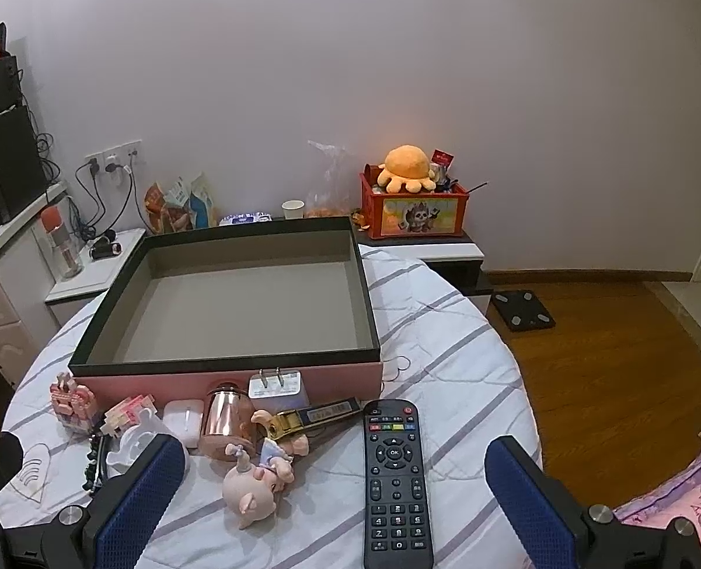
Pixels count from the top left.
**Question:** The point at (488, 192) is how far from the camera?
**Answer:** about 1.382 meters

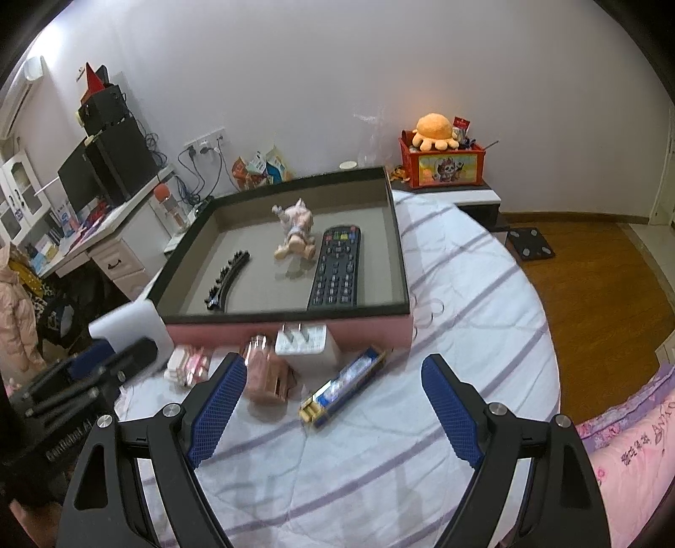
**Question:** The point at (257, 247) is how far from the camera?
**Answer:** about 0.350 meters

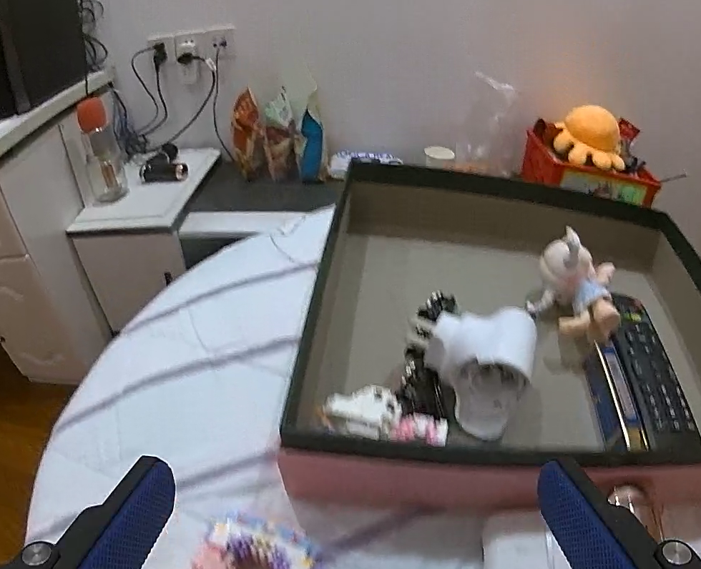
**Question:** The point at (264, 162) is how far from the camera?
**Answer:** about 1.090 meters

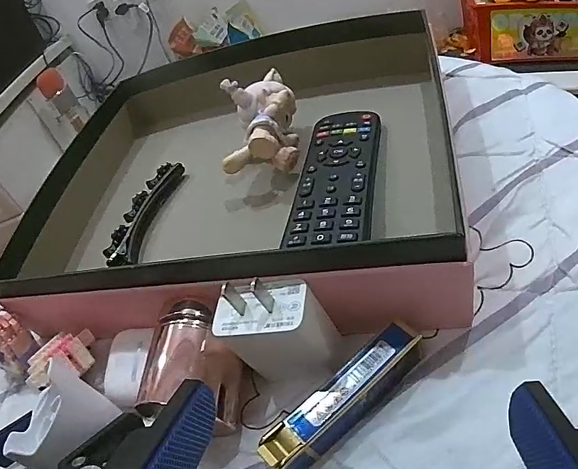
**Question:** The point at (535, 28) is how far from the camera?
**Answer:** about 0.796 meters

